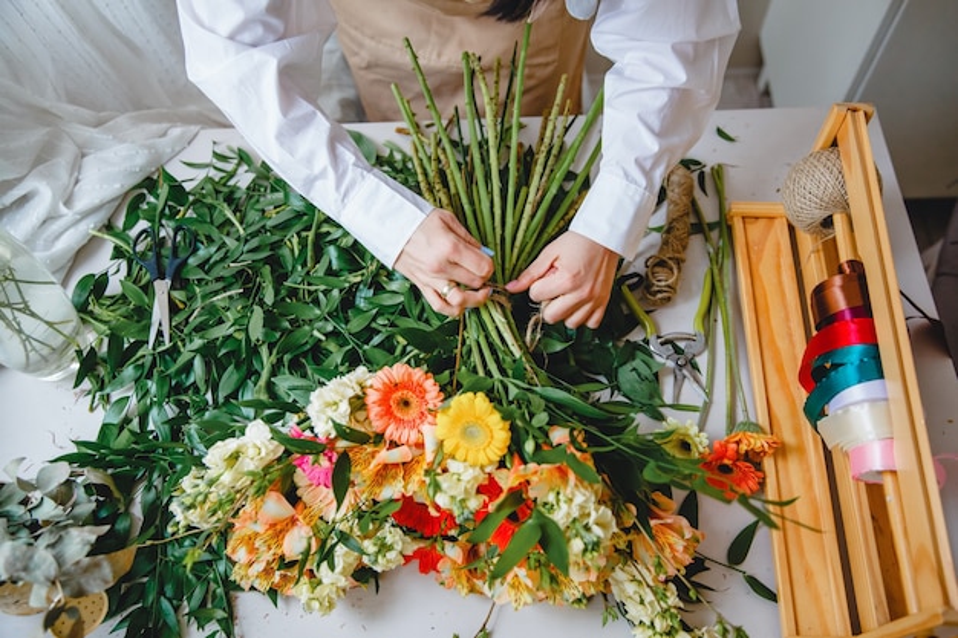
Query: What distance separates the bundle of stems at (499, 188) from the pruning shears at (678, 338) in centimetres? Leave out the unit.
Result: 26.0
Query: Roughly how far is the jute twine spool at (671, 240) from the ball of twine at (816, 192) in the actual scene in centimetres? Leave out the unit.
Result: 16.7
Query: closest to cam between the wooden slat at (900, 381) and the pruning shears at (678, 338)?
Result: wooden slat
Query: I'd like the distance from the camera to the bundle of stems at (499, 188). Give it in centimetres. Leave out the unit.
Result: 94.8
